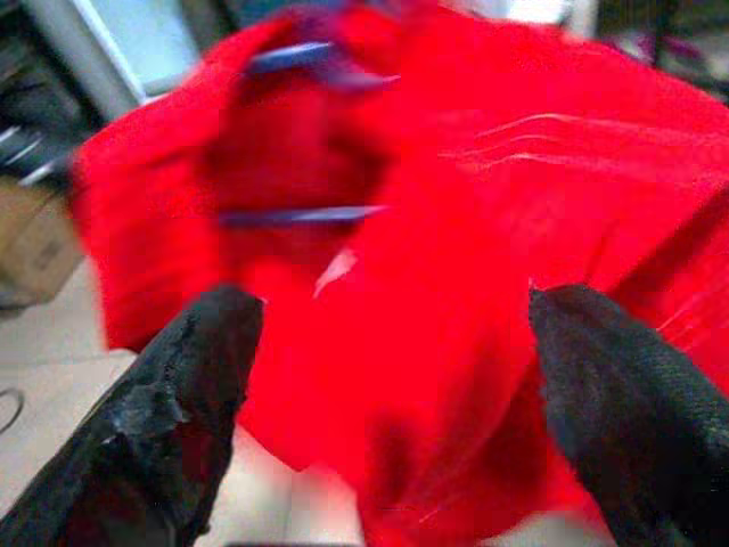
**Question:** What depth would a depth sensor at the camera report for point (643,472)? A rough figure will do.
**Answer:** ~6 cm

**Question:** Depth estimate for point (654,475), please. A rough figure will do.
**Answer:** ~6 cm

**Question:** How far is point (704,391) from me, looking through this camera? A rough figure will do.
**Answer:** ~6 cm

